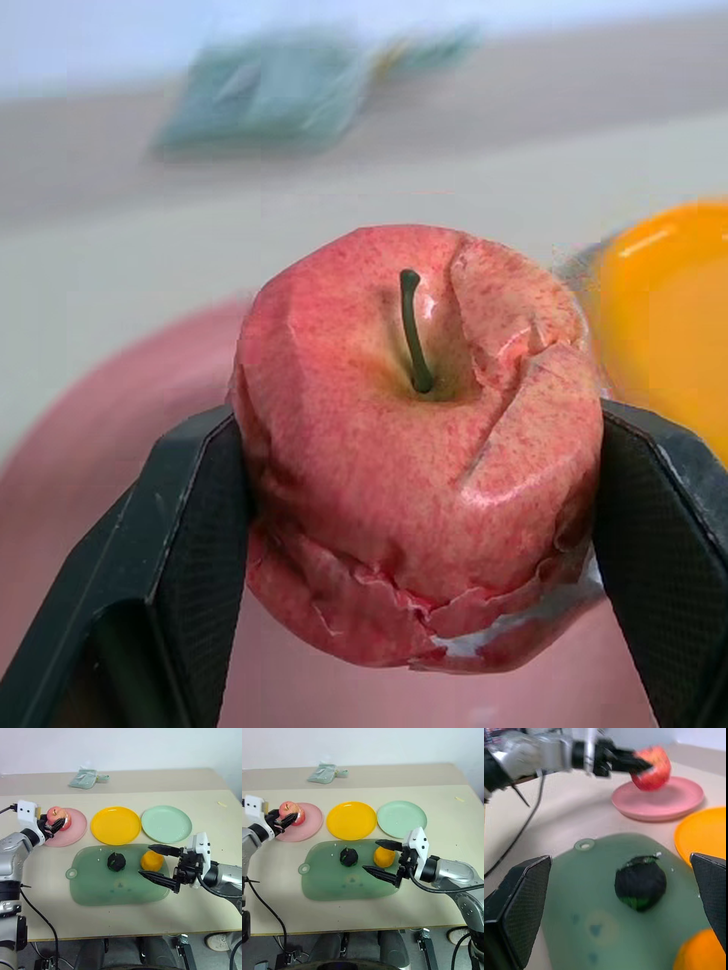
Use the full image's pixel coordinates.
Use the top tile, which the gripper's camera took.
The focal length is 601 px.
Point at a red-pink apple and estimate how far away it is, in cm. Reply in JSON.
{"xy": [417, 455], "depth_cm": 7.5}
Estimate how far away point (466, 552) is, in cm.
7.2
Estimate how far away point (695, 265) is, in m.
0.270
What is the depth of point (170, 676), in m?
0.064
